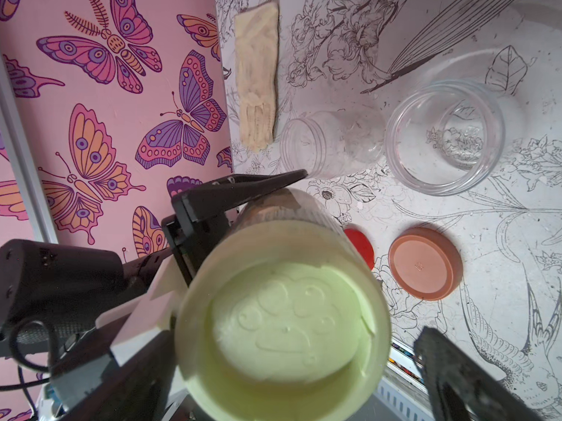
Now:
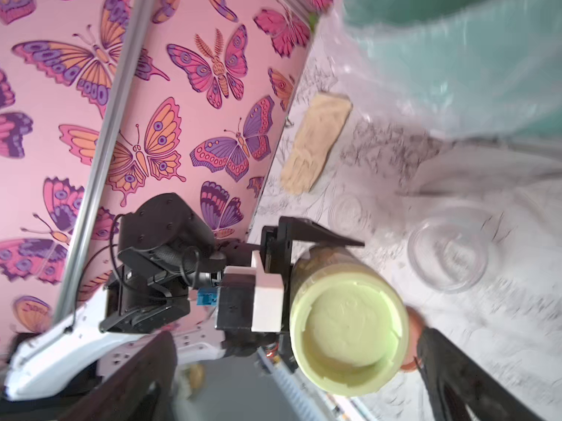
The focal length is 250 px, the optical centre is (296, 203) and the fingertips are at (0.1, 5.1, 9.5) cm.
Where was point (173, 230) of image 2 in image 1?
[12, 297]
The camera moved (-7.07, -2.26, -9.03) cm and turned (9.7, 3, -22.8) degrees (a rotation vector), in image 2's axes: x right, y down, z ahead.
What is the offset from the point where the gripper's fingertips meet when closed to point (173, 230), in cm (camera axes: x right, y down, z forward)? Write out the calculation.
Match in image 1: (12, 297)
Lens distortion: small
Without the rotation = (12, 297) rotated by (-9.7, -3, 22.8) degrees = (-58, 218)
Parallax in x = -58 - 173 = -231 px
Pixels from centre = -58 - 296 = -354 px
Depth = (focal length × move right - pixels from centre × move ahead) / parallax = (250 × (-7.07) - (-354) × (-9.03)) / (-231) = (-1767.5 - 3196.62) / (-231) = -4964.12 / (-231) = 21.5 cm
Right of the camera = (x - centre x) × depth / focal length = (173 - 296) × 21.5 / 250 = -10.6 cm
Down from the camera = (y - centre y) × depth / focal length = (230 - 203) × 21.5 / 250 = 2.3 cm
From the fingertips = (right, down, depth) - fingertips = (-10.6, 2.3, 21.5) - (0.1, 5.1, 9.5) = (-10.7, -2.8, 12.0) cm
Is that point where the fingertips would close? no
